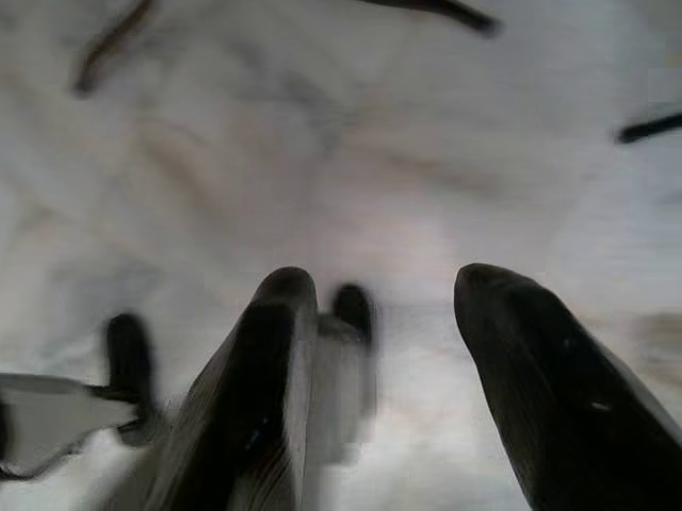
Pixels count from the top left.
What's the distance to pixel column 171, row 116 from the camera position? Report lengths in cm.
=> Close to 72.1 centimeters.
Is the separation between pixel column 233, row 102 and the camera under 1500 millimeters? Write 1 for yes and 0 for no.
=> 1
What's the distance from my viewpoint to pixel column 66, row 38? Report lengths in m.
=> 0.765 meters from the camera.
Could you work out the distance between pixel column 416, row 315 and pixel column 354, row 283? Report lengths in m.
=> Just about 0.097 meters.
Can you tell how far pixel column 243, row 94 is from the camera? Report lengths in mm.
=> I'd estimate 701 millimeters.
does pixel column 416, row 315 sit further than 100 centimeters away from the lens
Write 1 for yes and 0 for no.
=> 0
